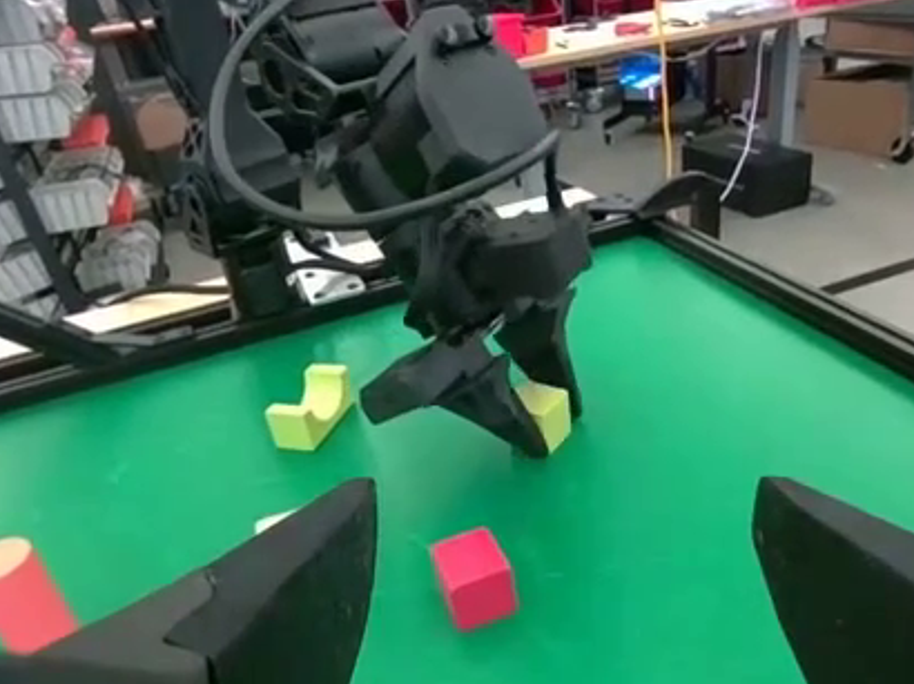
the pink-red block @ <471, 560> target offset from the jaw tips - Left: 24 millimeters, then down: 134 millimeters, then forward: 180 millimeters
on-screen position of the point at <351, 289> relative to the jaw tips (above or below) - Above
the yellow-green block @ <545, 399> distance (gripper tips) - 324 millimeters
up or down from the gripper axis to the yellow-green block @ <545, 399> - Down
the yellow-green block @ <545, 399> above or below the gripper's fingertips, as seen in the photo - Above
